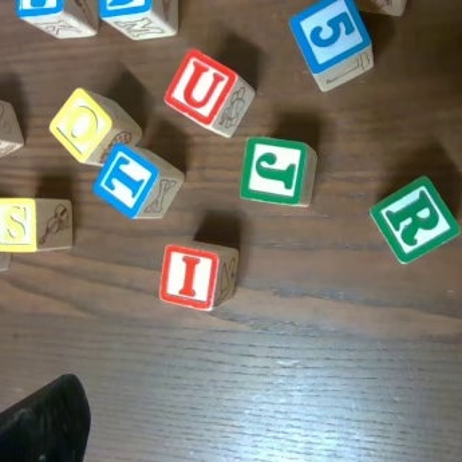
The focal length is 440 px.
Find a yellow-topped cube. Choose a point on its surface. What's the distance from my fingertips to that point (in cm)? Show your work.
Where the fingertips would meet: pixel (286, 398), depth ≈ 9.5 cm
Yellow-topped cube: pixel (31, 221), depth ≈ 24.0 cm
Ahead = object depth − fingertip depth = 24.0 − 9.5 = 14.5 cm
Right of the fingertips ≈ -14.2 cm
Down from the fingertips ≈ -4.5 cm
Distance = √(ahead² + right² + down²) = √(14.5² + (-14.2)² + (-4.5)²) = 20.8 cm
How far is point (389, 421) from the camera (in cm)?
23.0
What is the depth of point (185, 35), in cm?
24.6
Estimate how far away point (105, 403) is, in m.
0.270
